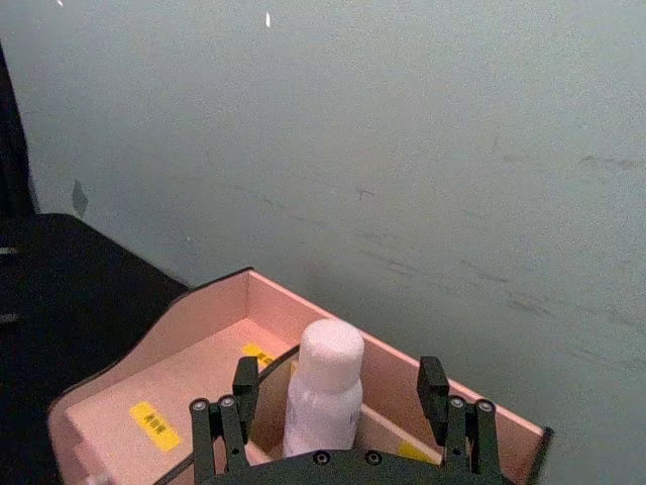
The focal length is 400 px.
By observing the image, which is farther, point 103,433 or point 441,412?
point 103,433

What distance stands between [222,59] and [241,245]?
0.713 ft

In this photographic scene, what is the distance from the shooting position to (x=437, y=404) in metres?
0.141

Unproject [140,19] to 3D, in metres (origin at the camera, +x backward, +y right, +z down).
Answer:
(-0.496, -0.226, -0.281)

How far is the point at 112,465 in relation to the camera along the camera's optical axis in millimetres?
250

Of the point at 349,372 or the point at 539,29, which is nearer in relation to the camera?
the point at 349,372

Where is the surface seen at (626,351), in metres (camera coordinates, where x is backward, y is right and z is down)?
(-0.284, 0.220, 0.078)

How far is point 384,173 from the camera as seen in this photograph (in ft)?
1.170

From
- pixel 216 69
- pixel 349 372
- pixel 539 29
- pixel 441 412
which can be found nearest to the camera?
pixel 441 412

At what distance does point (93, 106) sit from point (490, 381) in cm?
67.6

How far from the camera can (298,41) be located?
0.369m

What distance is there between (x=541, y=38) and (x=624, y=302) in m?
0.189

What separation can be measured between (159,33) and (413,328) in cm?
45.5

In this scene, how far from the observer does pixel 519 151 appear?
0.286 m

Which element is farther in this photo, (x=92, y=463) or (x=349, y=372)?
(x=92, y=463)

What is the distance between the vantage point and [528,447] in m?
0.245

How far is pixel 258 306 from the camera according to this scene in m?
0.390

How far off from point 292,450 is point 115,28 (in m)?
0.572

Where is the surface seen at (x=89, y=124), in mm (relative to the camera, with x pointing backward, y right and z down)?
(-655, -384, -196)

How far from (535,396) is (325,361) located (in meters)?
0.229

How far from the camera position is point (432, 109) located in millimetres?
314

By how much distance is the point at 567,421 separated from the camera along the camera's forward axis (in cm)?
32.3

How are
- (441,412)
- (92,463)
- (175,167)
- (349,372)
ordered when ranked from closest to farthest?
(441,412), (349,372), (92,463), (175,167)
